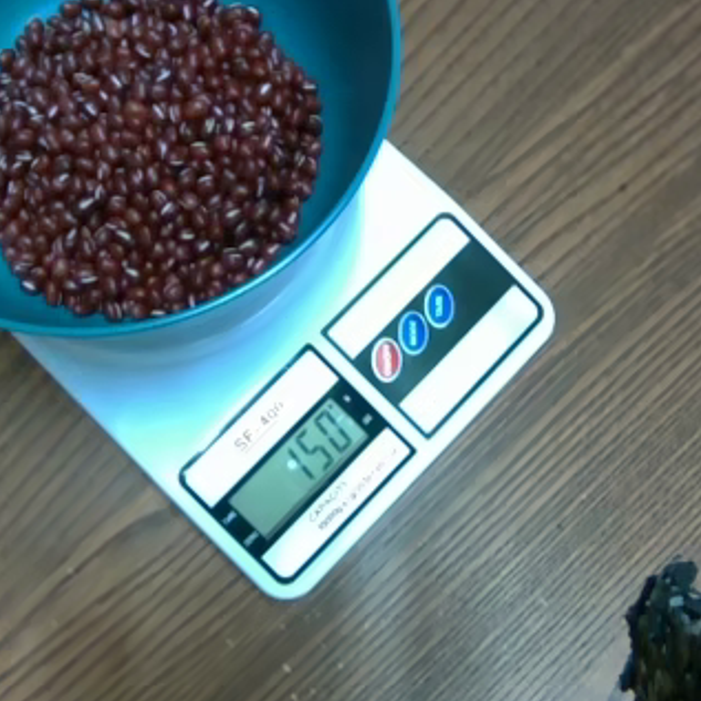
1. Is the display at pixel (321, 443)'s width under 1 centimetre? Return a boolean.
false
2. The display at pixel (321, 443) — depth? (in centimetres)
25.9 centimetres
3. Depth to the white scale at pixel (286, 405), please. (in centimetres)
25.9 centimetres
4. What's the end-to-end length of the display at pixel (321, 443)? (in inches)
2.0 inches
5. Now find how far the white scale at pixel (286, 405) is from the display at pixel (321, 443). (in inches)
0.7 inches
